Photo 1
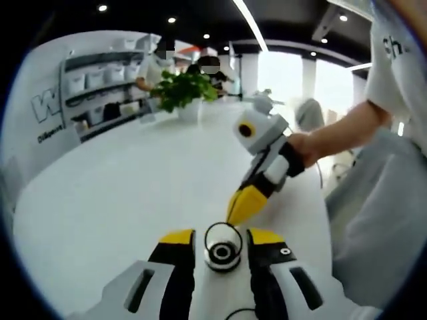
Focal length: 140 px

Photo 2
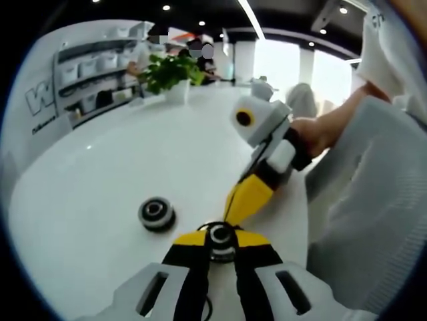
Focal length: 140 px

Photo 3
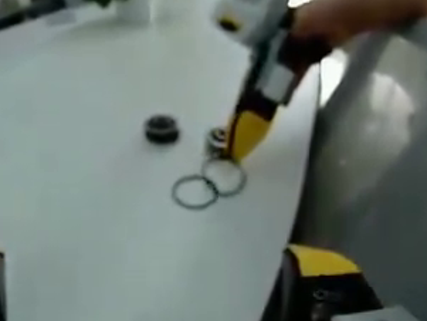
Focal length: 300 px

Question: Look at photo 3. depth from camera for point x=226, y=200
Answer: I'd say 288 mm.

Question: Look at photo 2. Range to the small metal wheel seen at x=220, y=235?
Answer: 121 mm.

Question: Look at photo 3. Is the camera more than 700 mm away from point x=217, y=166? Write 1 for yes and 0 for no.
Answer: 0

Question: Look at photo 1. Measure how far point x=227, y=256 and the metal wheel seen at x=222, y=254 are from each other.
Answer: I'd say 7 mm.

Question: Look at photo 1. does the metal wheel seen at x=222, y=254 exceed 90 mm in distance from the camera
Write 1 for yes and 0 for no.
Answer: 1

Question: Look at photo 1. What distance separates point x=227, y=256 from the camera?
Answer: 135 mm, roughly.

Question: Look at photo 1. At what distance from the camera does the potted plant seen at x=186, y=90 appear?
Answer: That's 628 mm.

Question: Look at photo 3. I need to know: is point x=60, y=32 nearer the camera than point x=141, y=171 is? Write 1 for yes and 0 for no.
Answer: 0

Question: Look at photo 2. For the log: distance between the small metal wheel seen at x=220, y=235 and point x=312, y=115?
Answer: Straight line: 956 mm.

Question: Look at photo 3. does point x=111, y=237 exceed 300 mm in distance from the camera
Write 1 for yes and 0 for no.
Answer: 0

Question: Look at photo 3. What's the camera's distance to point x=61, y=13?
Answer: That's 1074 mm.

